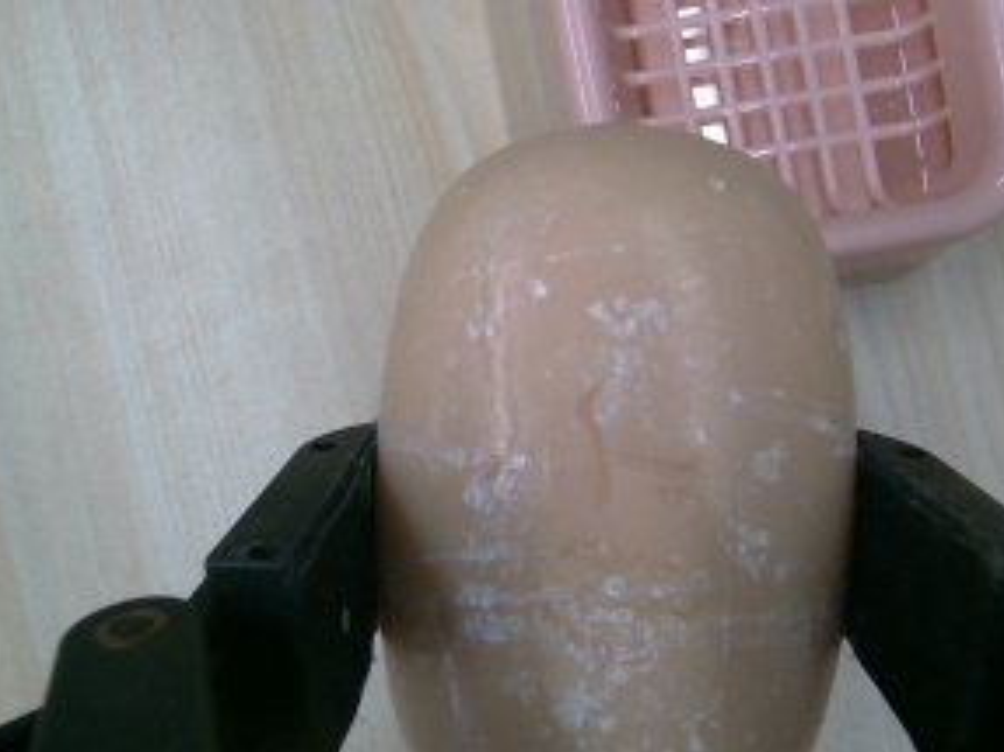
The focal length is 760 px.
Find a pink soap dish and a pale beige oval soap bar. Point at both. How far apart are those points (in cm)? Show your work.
Pink soap dish: at (869, 92), depth ≈ 15.6 cm
Pale beige oval soap bar: at (617, 452), depth ≈ 7.1 cm
Offset across the image ≈ 9.4 cm
Depth offset = 15.6 - 7.1 = 8.5 cm
Straight-line distance = √(offset across the image² + depth offset²) = √(9.4² + 8.5²) = 12.7 cm
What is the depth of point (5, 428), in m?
0.171
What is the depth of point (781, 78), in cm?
15.6
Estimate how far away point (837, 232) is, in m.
0.139
